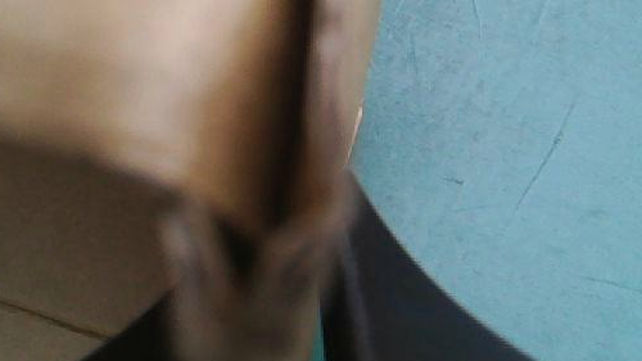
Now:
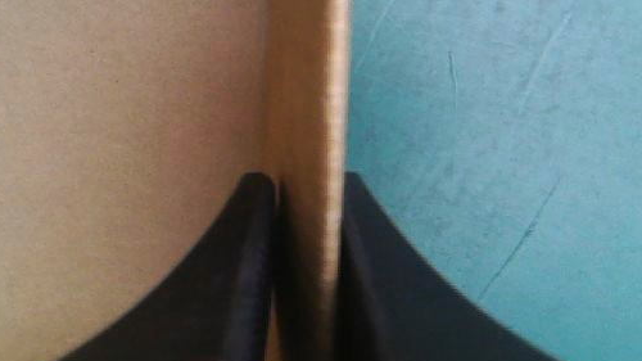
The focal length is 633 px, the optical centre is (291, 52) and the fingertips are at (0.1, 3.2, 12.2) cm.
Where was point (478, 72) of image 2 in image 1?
[496, 12]
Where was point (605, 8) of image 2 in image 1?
out of view
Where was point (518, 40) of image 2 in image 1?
out of view
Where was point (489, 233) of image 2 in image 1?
[522, 140]
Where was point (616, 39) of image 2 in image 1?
out of view
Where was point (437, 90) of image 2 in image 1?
[464, 24]
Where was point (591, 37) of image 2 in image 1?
out of view
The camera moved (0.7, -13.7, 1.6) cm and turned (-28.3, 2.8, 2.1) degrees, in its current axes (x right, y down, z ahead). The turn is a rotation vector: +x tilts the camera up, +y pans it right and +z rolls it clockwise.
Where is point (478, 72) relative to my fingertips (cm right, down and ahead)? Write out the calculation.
Same point in image 1: (496, 12)
Lens distortion: small
Corrected for the turn = (496, 12) rotated by (28.3, -2.8, -2.1) degrees = (486, -347)
Shift in y = -347 - 72 = -419 px
Pixels from centre = -347 - 52 = -399 px
Depth = (focal length * move down - pixels from centre * move ahead) / shift = (633 * (-13.7) - (-399) * 1.6) / (-419) = (-8672.1 - (-638.4)) / (-419) = -8033.7 / (-419) = 19.2 cm
Right of the camera = (x - centre x) * depth / focal length = (478 - 291) * 19.2 / 633 = 5.7 cm
Down from the camera = (y - centre y) * depth / focal length = (72 - 52) * 19.2 / 633 = 0.6 cm
Offset = (right, down, depth) - fingertips = (5.7, 0.6, 19.2) - (0.1, 3.2, 12.2) = (5.6, -2.6, 7.0) cm
Would the fingertips close on that exact spot? no
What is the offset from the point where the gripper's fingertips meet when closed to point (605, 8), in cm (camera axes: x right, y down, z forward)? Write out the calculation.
Same point in image 1: out of view, so can't triangulate
Estimated depth ≈ 19.0 cm
Right of the camera = (x - centre x) * depth / focal length = (605 - 291) * 19.0 / 633 = 9.4 cm
Down from the camera = (y - centre y) * depth / focal length = (8 - 52) * 19.0 / 633 = -1.3 cm
Offset = (right, down, depth) - fingertips = (9.4, -1.3, 19.0) - (0.1, 3.2, 12.2) = (9.3, -4.5, 6.8) cm
Would the fingertips close on that exact spot? no
